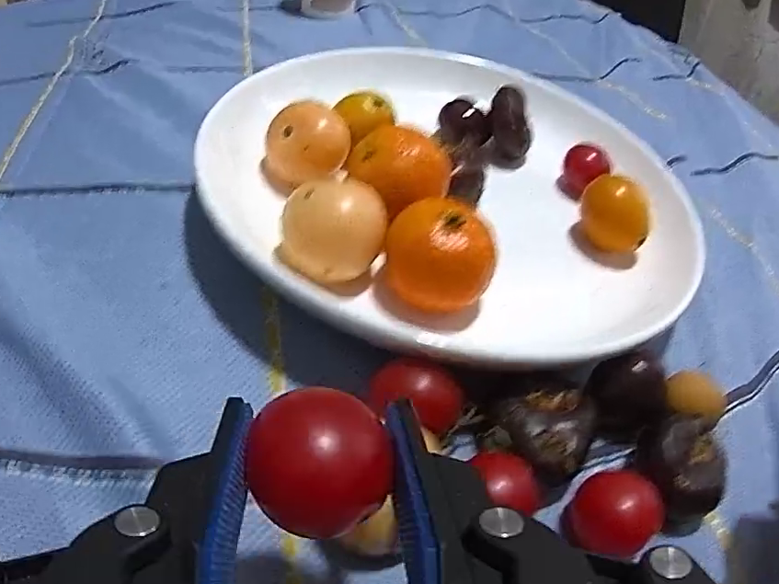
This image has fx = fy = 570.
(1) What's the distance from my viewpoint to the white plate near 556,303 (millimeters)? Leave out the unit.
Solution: 234
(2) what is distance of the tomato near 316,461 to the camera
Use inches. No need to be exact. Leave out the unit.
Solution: 4
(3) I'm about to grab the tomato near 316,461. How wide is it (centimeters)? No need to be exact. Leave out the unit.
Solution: 3
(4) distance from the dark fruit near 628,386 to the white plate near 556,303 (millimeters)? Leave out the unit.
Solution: 60
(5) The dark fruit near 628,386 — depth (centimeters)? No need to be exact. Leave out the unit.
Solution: 18
